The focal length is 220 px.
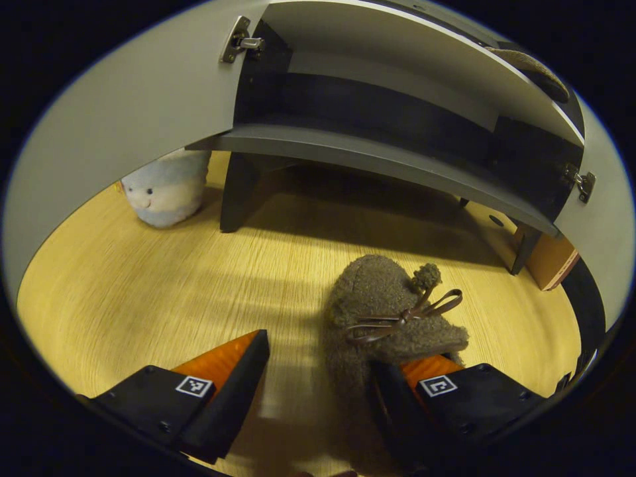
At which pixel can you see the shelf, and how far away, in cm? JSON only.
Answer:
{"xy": [389, 160], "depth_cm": 14.1}

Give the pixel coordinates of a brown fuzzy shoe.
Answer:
[381,308]

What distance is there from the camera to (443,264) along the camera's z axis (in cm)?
24.2

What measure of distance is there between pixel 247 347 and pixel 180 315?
0.078 m

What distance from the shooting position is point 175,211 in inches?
8.19

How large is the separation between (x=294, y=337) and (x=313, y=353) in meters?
0.021

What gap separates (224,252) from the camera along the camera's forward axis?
0.202 metres

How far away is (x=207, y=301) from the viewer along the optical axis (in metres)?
0.156

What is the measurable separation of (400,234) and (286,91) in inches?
13.27

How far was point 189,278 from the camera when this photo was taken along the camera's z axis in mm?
169

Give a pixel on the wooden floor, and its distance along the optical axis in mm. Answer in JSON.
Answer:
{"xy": [159, 291], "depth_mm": 149}

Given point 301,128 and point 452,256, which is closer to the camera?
point 301,128

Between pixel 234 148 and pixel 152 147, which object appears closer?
pixel 152 147

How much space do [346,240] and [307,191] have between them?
0.124 meters

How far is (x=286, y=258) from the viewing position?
0.697 feet

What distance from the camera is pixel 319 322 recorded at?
16.2cm

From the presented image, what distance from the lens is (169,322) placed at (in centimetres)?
13.0

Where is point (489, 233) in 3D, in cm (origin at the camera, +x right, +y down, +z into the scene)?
(37.4, -1.4, 34.8)

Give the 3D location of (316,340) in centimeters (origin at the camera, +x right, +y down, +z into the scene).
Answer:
(-0.1, 9.1, 14.8)

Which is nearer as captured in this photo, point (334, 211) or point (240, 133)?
point (240, 133)

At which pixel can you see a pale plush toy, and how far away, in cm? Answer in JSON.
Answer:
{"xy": [169, 189], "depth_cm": 18.4}

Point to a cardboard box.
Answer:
[552,260]
